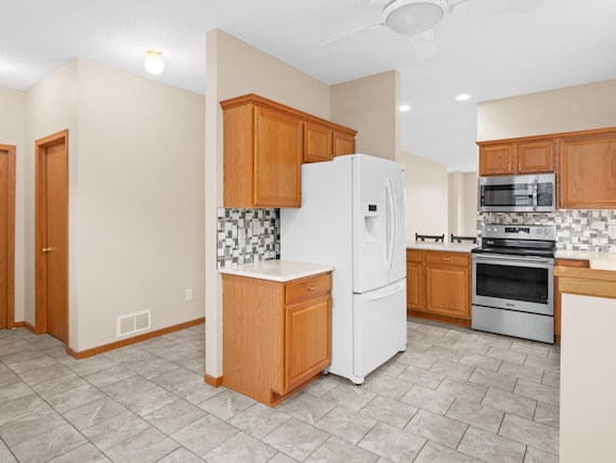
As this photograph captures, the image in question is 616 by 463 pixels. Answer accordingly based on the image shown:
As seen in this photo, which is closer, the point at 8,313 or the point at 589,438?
the point at 589,438

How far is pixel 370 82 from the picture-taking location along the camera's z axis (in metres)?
3.89

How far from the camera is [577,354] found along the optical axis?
166 centimetres

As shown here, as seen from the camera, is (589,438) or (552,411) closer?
(589,438)

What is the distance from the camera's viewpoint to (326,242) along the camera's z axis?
10.1ft

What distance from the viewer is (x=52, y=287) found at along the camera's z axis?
3.94 m

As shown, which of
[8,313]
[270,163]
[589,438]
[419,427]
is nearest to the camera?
[589,438]

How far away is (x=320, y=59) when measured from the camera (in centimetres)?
348

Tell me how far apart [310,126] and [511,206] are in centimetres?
255

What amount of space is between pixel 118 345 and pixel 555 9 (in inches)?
177

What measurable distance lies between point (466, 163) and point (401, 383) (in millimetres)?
8815

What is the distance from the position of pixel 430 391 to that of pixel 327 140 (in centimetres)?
223

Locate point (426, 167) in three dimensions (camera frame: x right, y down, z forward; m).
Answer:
(3.07, -1.67, 10.10)

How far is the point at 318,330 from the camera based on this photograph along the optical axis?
2898 mm

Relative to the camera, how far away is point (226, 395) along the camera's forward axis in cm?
273

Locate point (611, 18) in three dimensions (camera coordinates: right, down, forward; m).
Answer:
(2.17, -1.52, 2.82)

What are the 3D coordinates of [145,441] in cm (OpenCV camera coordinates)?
(-93, 120, 214)

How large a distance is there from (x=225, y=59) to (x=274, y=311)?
1.97 m

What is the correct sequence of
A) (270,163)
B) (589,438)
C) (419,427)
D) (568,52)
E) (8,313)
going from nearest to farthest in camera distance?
(589,438), (419,427), (270,163), (568,52), (8,313)

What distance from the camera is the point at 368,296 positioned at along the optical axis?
3.00 meters

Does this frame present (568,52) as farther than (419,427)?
Yes

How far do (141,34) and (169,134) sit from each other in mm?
1284

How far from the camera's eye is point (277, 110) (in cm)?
292
